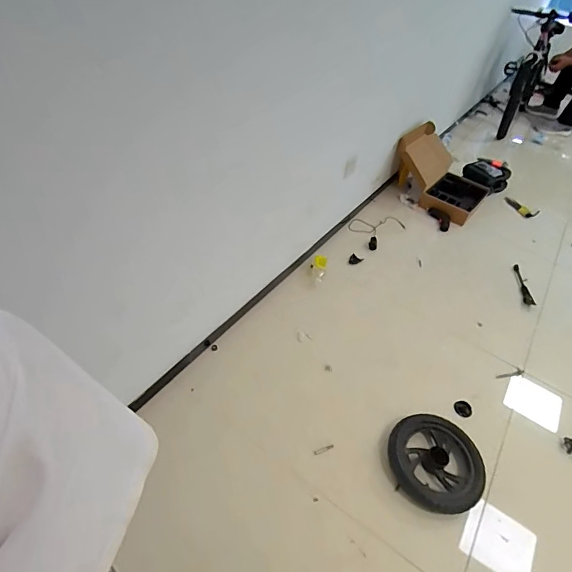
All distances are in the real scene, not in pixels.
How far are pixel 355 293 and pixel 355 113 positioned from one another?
0.676 metres

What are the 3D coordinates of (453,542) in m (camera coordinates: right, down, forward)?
(0.420, 0.642, 0.999)

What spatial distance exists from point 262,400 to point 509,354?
0.939m

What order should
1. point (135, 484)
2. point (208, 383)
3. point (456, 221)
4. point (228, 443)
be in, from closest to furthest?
1. point (135, 484)
2. point (228, 443)
3. point (208, 383)
4. point (456, 221)

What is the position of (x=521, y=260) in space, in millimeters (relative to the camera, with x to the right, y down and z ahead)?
(1117, -120, 1896)

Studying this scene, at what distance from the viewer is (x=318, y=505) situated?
106.6 centimetres

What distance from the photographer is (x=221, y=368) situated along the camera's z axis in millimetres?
1315

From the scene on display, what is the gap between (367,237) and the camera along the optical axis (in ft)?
6.230

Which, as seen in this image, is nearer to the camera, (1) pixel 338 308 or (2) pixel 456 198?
(1) pixel 338 308

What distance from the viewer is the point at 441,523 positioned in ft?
3.368

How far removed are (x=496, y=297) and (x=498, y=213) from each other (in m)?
0.767

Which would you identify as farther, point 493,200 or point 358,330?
point 493,200

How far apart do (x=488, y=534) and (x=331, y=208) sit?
1261mm

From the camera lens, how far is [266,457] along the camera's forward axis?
1.138 m

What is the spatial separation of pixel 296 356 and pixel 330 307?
258mm

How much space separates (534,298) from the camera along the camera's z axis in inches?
68.16

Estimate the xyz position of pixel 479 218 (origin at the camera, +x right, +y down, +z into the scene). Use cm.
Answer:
(107.1, -37.6, 221.2)

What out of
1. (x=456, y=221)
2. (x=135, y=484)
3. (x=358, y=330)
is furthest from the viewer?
(x=456, y=221)

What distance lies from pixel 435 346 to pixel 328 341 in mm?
402

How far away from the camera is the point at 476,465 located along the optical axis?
3.643 feet

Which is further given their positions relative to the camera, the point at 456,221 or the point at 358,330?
the point at 456,221

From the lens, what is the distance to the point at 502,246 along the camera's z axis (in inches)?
78.05

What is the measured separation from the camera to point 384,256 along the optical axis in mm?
1828
